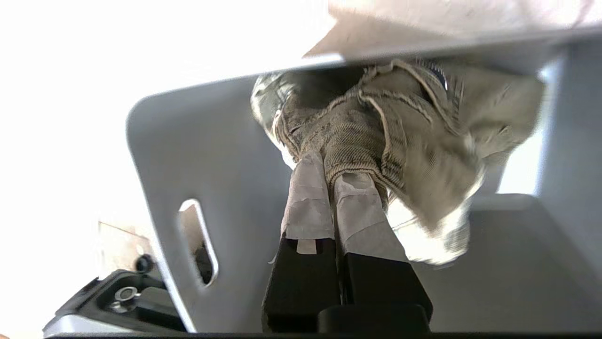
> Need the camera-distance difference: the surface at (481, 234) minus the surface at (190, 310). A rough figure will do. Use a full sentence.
From the camera, the surface at (481, 234) is more distant than the surface at (190, 310) by 15 centimeters.
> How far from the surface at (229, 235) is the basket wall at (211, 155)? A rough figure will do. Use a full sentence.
The basket wall at (211, 155) and the surface at (229, 235) are 8 centimeters apart.
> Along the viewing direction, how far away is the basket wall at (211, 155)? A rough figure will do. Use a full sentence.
The camera is separated from the basket wall at (211, 155) by 26 centimeters.
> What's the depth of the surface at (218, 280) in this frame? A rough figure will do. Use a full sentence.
The surface at (218, 280) appears at a camera distance of 28 centimeters.
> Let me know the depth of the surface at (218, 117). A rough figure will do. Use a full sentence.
The camera depth at the surface at (218, 117) is 26 centimeters.
